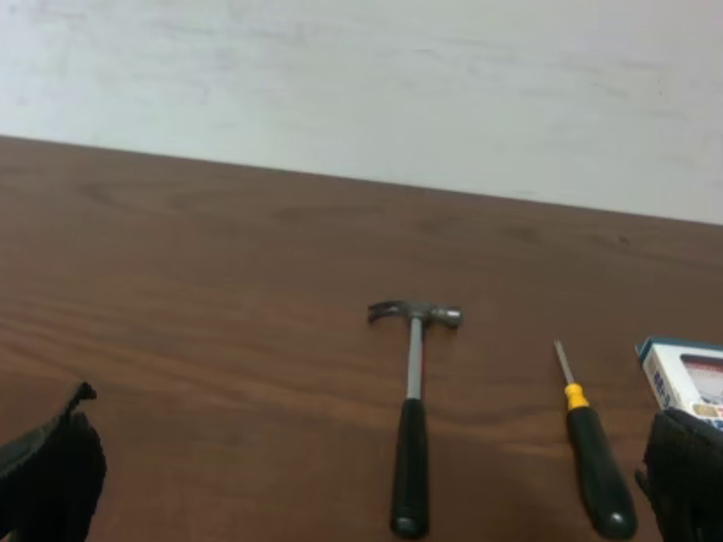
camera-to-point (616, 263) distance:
511mm
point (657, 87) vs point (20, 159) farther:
Point (20, 159)
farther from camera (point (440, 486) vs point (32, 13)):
Point (32, 13)
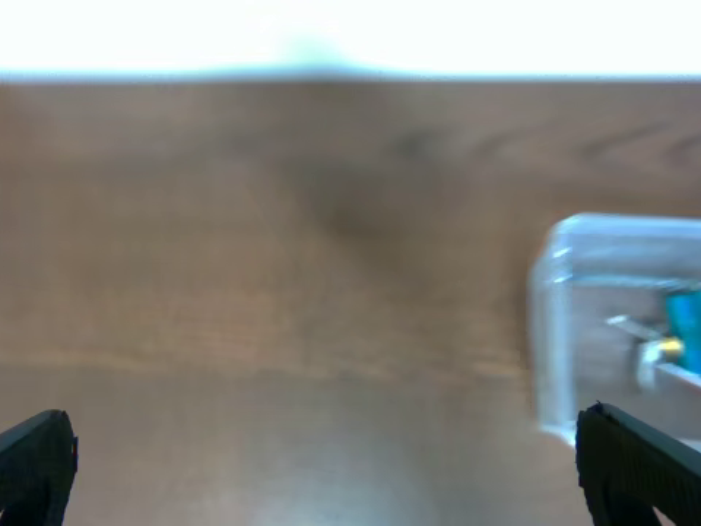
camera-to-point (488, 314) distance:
478mm
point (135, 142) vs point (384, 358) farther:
Point (135, 142)
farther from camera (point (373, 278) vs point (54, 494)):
Point (373, 278)
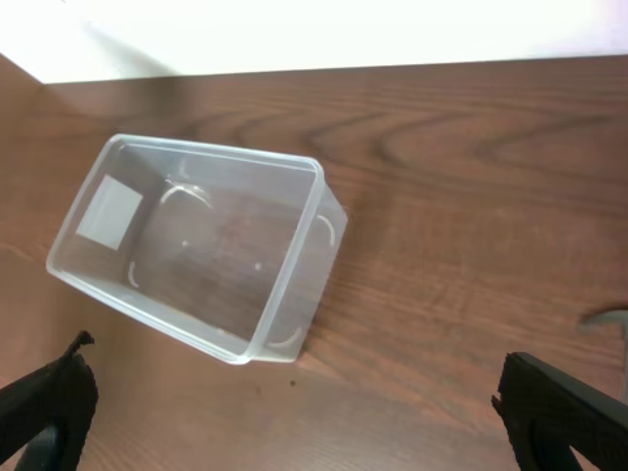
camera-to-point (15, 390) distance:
72mm
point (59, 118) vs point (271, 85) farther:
Point (59, 118)
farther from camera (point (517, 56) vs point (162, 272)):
Point (162, 272)
